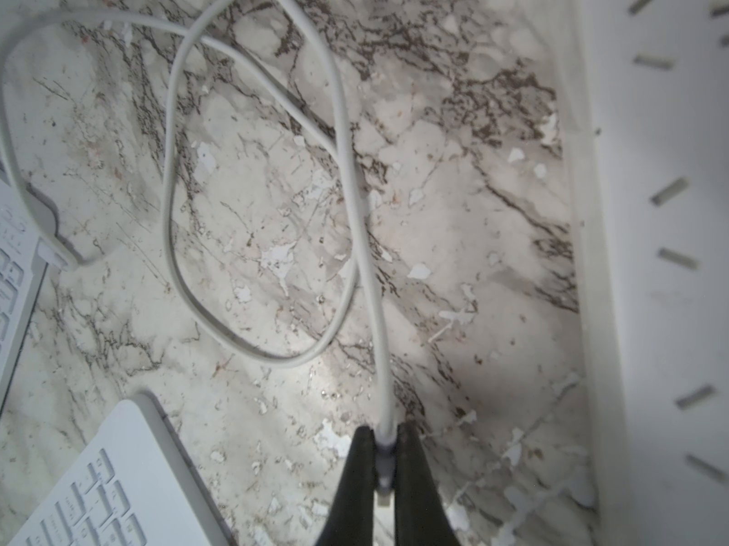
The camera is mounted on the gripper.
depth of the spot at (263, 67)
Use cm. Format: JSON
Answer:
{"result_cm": 13.3}
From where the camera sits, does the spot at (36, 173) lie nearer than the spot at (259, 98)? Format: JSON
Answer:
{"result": false}
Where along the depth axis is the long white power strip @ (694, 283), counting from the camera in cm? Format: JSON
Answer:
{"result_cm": 6.2}
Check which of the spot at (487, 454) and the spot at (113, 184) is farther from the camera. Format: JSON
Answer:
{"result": "spot at (113, 184)"}
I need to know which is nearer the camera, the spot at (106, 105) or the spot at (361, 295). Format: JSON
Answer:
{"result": "spot at (361, 295)"}
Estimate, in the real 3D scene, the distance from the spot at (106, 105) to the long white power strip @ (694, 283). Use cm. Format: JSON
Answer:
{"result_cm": 24.9}
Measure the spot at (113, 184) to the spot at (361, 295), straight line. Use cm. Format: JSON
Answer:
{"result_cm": 14.9}
